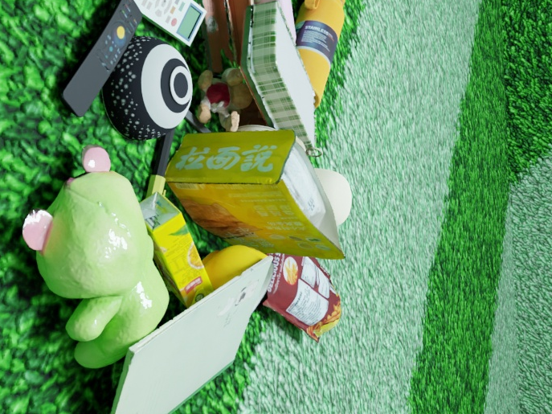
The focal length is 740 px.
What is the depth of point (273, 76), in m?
0.941
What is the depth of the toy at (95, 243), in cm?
73.4
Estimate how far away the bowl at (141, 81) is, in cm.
83.6
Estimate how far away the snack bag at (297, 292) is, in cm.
113.8
